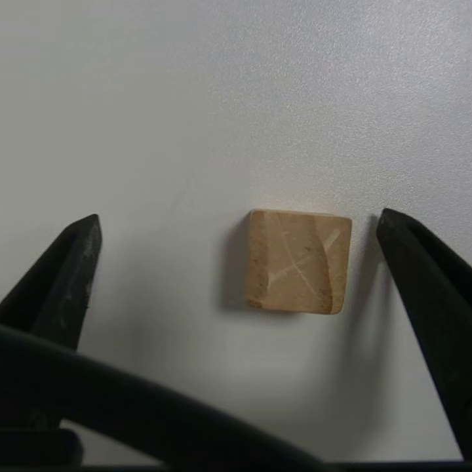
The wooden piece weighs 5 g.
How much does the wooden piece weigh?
5 g
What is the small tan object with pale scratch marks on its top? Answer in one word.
Block
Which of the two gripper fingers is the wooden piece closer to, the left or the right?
The right finger
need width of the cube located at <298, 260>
2.6 centimeters
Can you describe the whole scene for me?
A small wooden block with light scratches sits on a plain, pale surface. Two dark, pointed gripper fingers reach in from the left and right sides, with the block between them and nearer the right one. A dark, cable-like curve crosses the lower left of the view.
